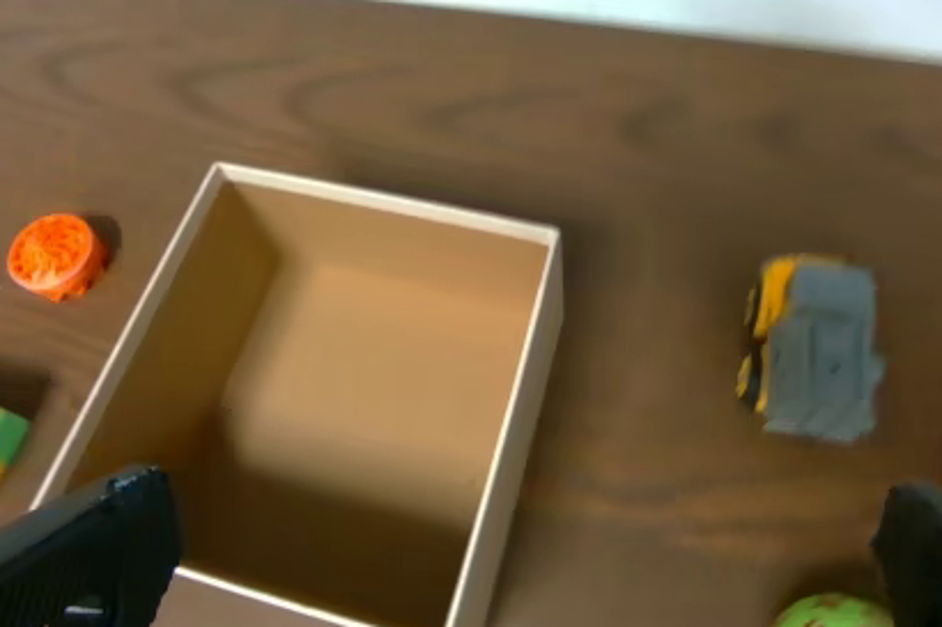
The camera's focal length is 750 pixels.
To grasp the toy truck, what opening width is needed?
[A] 7.0 cm
[B] 11.0 cm
-> [A]
Q: distance between the toy truck @ (812, 368) and the orange round toy @ (56, 253)?
[A] 44.3 cm
[B] 27.7 cm
-> [A]
Range to the toy truck?
[A] 35.0 cm
[B] 61.6 cm
[C] 108.4 cm
-> [A]
Teleop here, how wide is the orange round toy so I can set the jaws?
[A] 11.7 cm
[B] 5.6 cm
-> [B]
